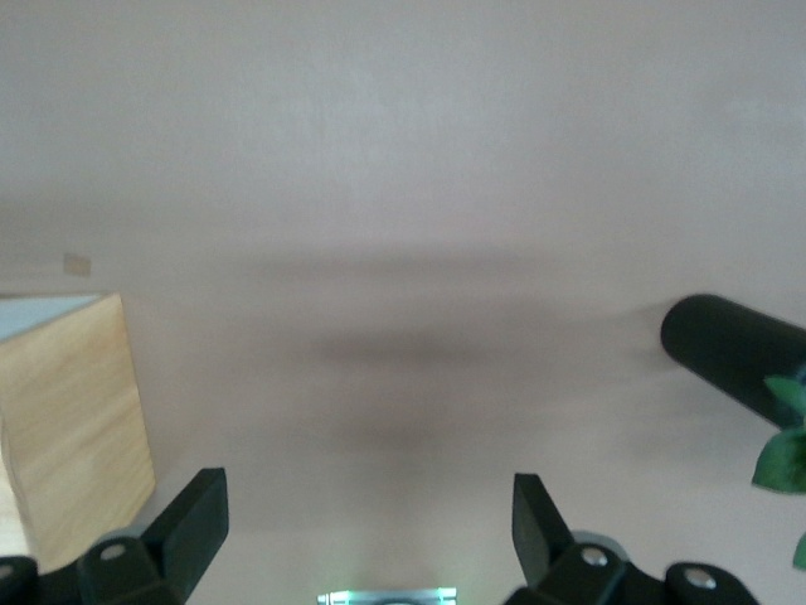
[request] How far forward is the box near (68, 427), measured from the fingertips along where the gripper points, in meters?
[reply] roughly 0.286 meters
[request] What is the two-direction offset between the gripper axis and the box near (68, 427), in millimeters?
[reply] 305 millimeters to the left / 90 millimeters down
